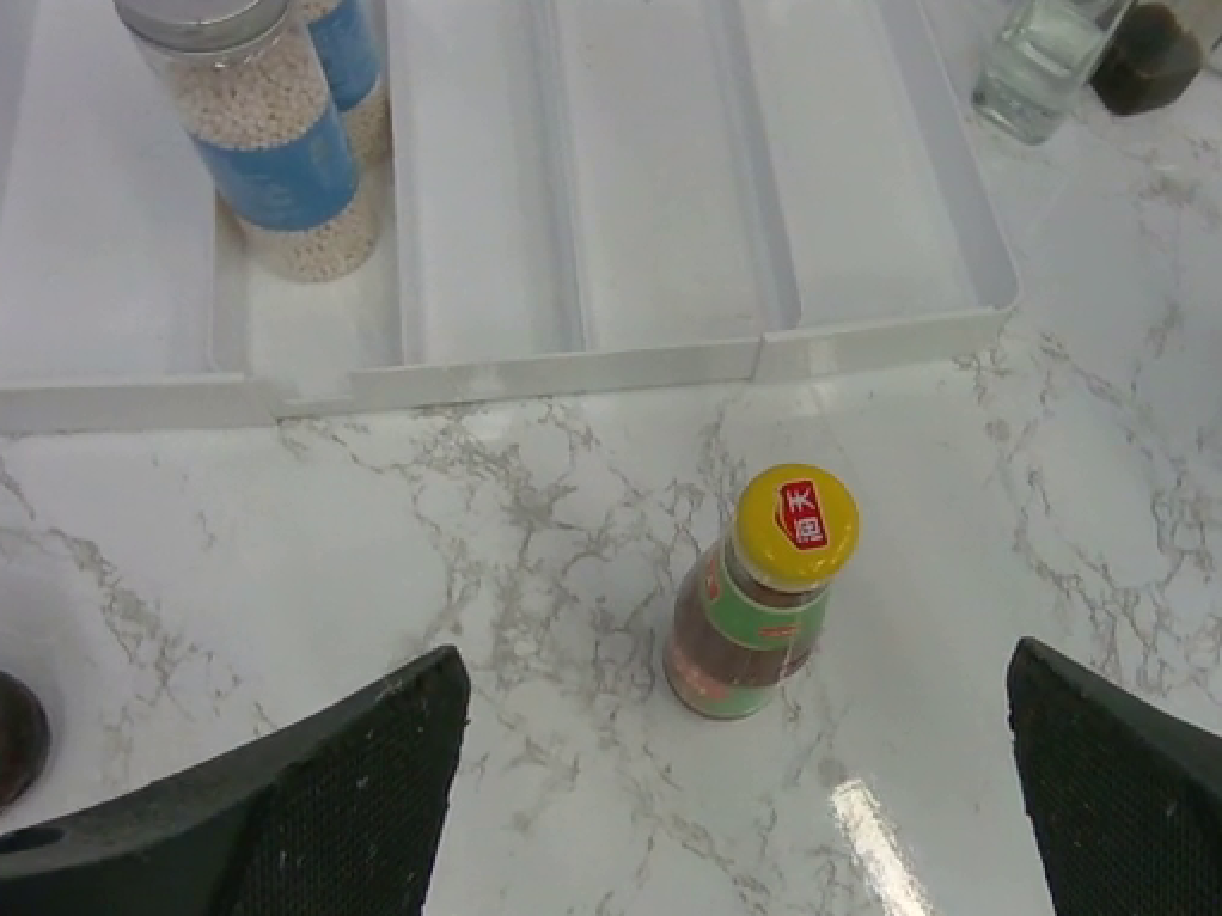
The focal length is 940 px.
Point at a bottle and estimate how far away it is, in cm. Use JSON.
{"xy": [3, 713], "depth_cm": 34.7}
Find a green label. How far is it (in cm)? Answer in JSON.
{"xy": [754, 625], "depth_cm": 27.9}
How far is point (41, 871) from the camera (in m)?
0.064
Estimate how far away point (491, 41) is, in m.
0.512
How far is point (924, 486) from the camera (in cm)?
46.4
